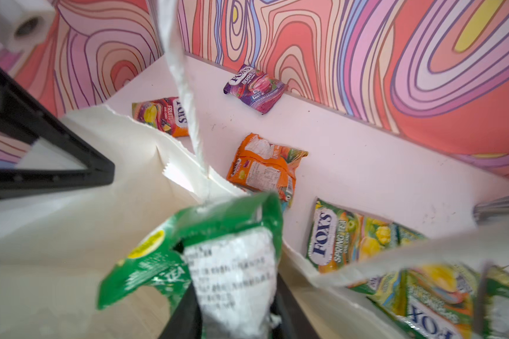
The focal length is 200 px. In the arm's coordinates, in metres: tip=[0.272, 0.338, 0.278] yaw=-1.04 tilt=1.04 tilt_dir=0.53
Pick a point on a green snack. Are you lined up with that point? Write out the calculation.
Green snack: at (207, 235)
Where the gripper would land if lowered vertically: (231, 283)
Error right in the picture ≈ -0.008 m
Error up in the picture ≈ 0.012 m
Picture right, in the arm's axes = (cos(yaw), sin(yaw)) = (cos(-1.04), sin(-1.04)) = (0.506, -0.862)
Picture up, in the arm's axes = (-sin(yaw), cos(yaw)) = (0.862, 0.506)
Move = error right × picture right + error up × picture up = -0.008 × (0.506, -0.862) + 0.012 × (0.862, 0.506) = (0.006, 0.013) m
Target = tip + move = (0.272, 0.338) + (0.006, 0.013) = (0.278, 0.351) m
Length of the move = √(0.006² + 0.013²) = 0.014 m
Lined up (within 0.02 m)? 0.014 < 0.02, so yes
